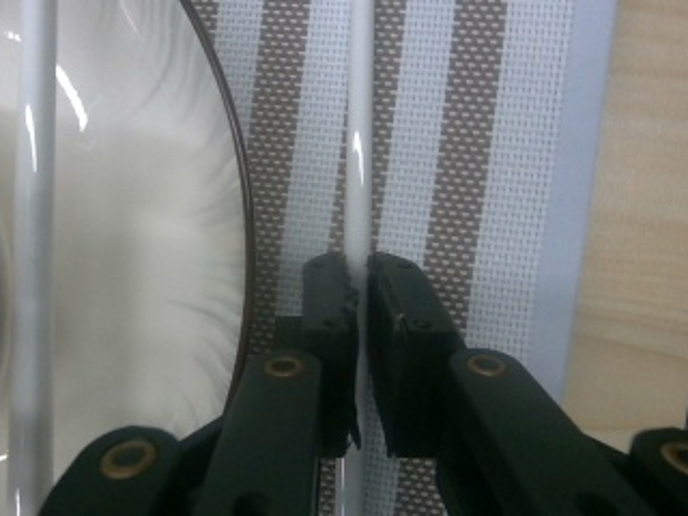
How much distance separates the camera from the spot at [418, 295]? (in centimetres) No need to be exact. 8 cm.
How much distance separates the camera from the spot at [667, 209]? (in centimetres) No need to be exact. 13 cm.
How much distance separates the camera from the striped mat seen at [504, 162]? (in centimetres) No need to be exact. 11 cm.
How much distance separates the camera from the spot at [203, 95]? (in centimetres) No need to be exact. 9 cm.
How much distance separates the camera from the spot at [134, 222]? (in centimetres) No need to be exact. 11 cm.
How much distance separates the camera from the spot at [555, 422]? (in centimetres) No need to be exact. 6 cm.
